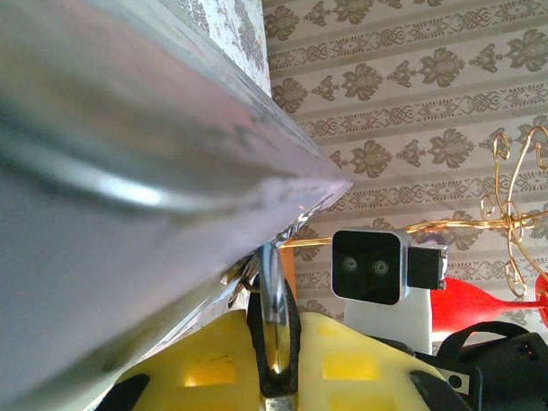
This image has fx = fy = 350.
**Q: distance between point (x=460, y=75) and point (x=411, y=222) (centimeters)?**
About 26.5 centimeters apart.

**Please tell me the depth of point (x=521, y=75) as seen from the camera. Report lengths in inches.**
Around 22.4 inches.

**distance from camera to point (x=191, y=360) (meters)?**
It's about 0.071 meters away.

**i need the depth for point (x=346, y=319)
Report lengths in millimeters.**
Looks like 217 millimeters.

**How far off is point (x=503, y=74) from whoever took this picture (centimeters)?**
The camera is 57.5 centimeters from point (x=503, y=74).

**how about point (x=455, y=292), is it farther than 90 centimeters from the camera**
Nope

